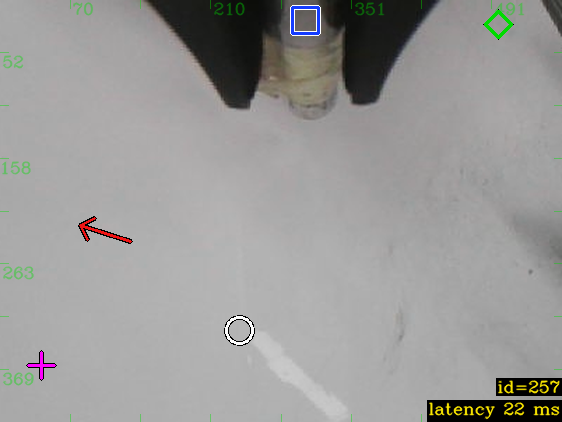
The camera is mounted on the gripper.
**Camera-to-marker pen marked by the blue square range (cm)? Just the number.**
10.3

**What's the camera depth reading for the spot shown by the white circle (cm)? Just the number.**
22.8

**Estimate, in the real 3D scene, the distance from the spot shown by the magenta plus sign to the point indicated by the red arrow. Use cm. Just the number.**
4.1

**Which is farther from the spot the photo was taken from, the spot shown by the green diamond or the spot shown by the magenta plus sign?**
spot shown by the green diamond

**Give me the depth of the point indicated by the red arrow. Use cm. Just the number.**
20.2

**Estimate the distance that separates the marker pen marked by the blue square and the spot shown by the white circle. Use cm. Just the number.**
14.3

